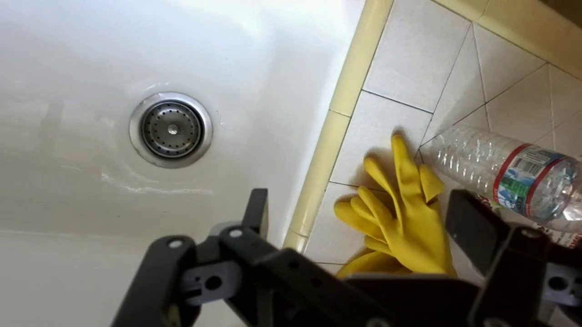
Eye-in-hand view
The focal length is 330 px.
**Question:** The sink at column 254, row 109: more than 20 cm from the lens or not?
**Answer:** Yes

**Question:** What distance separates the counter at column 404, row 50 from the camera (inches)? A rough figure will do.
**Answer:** 14 in

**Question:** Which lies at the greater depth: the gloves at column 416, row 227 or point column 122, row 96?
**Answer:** Point column 122, row 96

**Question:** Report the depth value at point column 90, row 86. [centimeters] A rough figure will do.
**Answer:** 42 cm

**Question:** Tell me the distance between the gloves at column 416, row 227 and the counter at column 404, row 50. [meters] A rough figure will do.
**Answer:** 0.20 m

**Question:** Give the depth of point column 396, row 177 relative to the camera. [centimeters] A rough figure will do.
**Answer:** 41 cm

